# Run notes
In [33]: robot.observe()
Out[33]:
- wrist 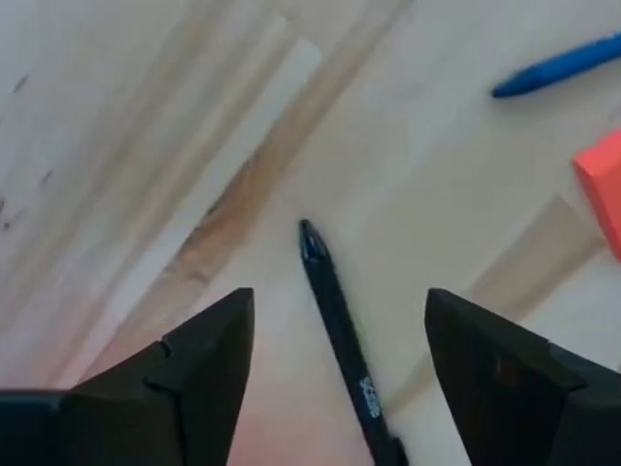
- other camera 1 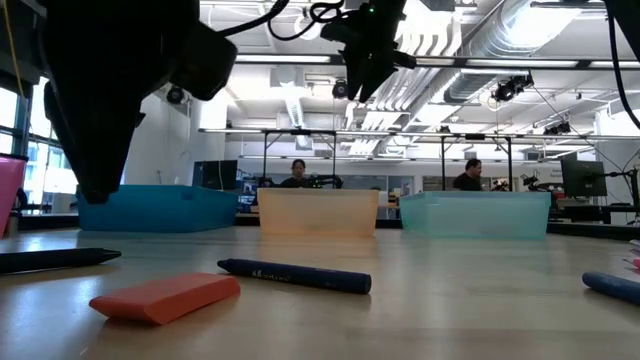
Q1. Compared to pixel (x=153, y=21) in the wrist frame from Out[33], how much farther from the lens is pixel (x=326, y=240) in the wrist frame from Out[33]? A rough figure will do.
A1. About 3 centimeters.

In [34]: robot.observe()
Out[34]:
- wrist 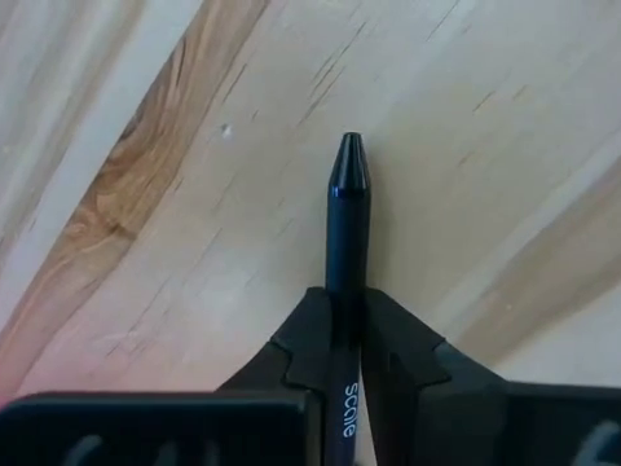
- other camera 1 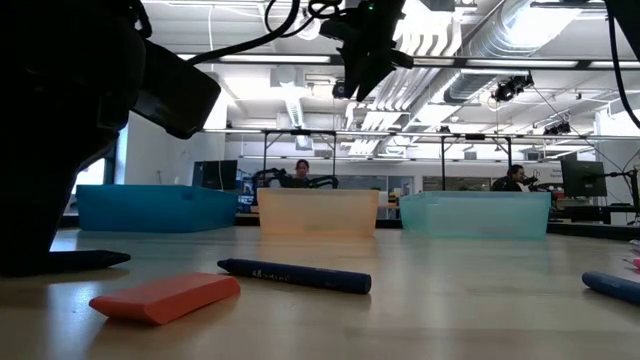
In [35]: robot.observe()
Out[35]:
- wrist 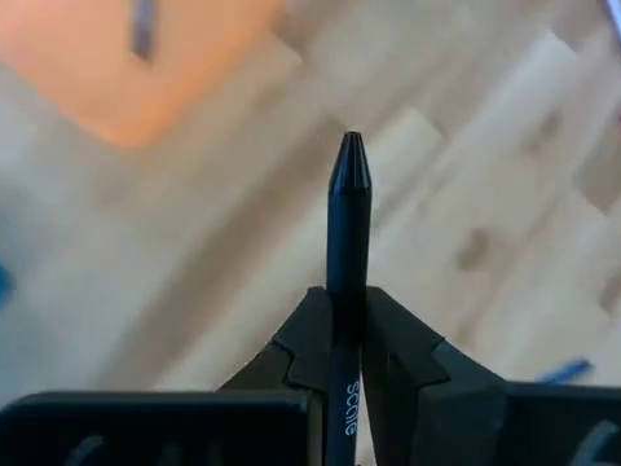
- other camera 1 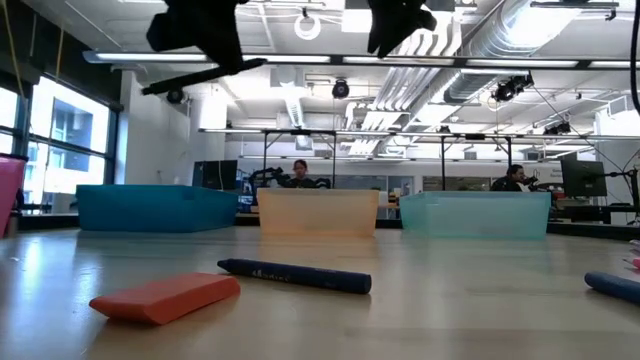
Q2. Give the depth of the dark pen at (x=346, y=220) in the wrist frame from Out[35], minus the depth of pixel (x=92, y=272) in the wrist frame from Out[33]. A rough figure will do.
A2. -5 centimeters.

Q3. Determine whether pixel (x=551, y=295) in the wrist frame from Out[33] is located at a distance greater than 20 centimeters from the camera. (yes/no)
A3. No.

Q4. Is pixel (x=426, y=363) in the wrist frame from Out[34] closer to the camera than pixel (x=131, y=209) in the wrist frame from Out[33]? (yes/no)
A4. Yes.

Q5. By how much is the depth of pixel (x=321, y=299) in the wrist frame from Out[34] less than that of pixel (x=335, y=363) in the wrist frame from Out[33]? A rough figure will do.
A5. 7 centimeters.

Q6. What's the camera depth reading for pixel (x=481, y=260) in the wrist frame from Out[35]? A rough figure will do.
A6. About 32 centimeters.

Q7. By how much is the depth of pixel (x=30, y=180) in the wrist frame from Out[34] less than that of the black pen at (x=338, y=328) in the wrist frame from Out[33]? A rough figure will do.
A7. 7 centimeters.

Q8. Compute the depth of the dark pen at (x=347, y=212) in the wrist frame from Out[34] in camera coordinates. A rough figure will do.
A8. About 9 centimeters.

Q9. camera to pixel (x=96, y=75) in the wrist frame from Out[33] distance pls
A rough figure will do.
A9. About 12 centimeters.

